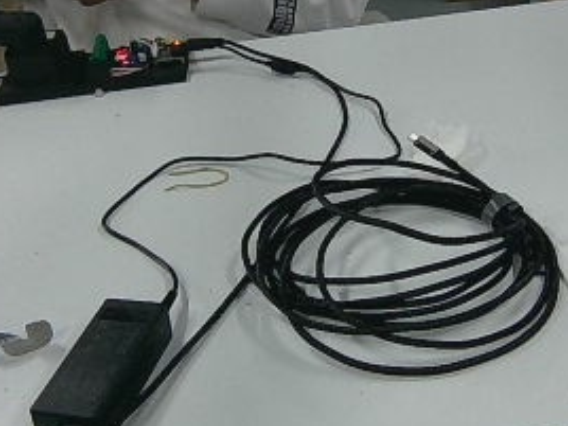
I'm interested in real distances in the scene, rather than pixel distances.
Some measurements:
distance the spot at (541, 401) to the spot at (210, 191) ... 14in.
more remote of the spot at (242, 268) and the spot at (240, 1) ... The spot at (240, 1).
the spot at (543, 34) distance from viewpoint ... 39in.
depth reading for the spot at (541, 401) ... 23in.
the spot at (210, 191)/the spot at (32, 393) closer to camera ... The spot at (32, 393).
